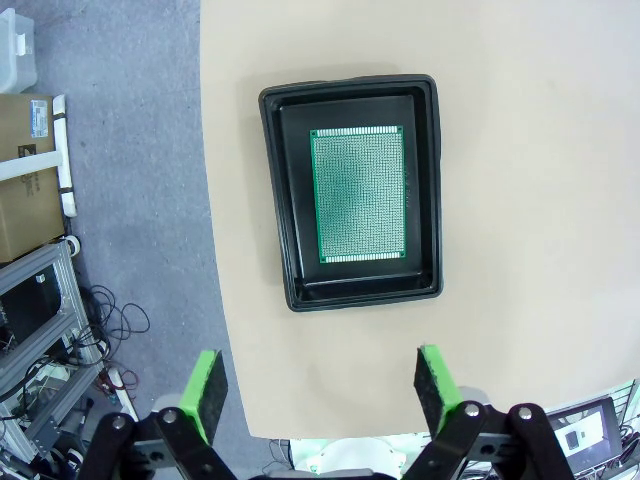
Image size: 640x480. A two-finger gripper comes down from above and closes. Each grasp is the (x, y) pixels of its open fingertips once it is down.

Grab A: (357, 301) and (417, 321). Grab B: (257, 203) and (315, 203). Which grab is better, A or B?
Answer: B

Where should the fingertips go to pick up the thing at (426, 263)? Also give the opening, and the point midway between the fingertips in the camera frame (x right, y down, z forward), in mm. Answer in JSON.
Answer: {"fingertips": [[408, 189], [444, 186]], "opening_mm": 34, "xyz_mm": [93, -50, 302]}

